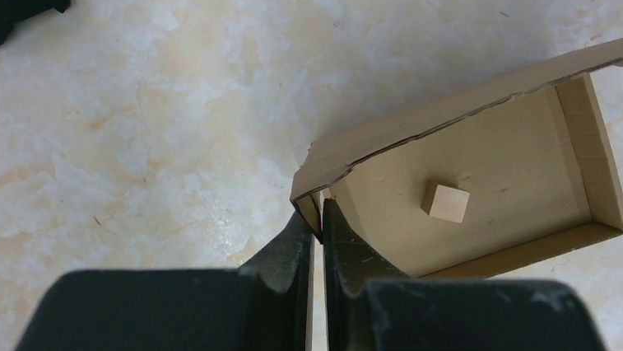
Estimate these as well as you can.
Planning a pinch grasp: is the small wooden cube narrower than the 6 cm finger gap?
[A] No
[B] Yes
B
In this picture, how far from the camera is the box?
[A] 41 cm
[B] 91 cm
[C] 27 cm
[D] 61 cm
C
